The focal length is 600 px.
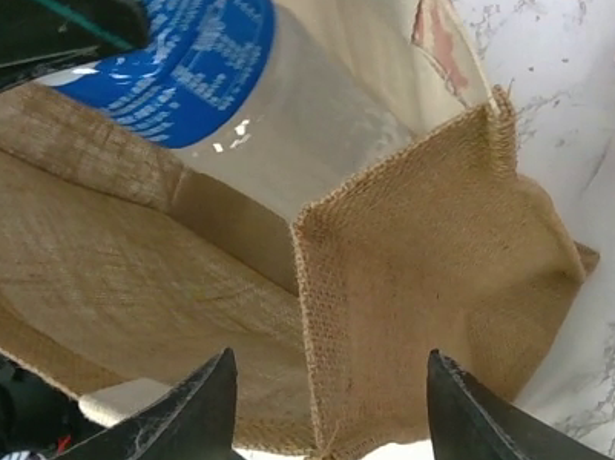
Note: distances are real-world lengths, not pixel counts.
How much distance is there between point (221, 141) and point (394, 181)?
5.7 centimetres

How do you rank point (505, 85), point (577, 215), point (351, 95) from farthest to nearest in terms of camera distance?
point (505, 85) > point (577, 215) > point (351, 95)

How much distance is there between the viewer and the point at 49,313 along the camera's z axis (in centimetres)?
29.0

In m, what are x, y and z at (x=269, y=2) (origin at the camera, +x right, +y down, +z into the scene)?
(-0.011, -0.069, 0.189)

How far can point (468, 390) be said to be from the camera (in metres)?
0.11

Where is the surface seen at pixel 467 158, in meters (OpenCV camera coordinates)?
(0.048, -0.021, 0.179)

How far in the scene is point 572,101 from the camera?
15.86 inches

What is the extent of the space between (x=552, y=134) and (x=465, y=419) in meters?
0.35

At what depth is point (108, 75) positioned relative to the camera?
0.17 m

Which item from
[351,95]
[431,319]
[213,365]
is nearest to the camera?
[213,365]

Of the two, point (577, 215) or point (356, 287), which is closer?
point (356, 287)

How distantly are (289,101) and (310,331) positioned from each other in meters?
0.08

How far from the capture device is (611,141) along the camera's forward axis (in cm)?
38.5

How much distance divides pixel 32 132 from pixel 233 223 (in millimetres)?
171

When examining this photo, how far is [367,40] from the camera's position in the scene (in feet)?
0.81

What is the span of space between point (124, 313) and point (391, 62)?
201mm

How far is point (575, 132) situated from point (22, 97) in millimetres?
349

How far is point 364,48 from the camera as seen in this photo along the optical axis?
0.25 m

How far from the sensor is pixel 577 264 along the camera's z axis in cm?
31.9

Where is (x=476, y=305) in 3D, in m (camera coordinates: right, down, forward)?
(0.092, 0.041, 0.319)

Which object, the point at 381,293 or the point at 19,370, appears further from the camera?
the point at 19,370

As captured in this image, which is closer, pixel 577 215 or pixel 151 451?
pixel 151 451

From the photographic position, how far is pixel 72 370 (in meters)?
0.24
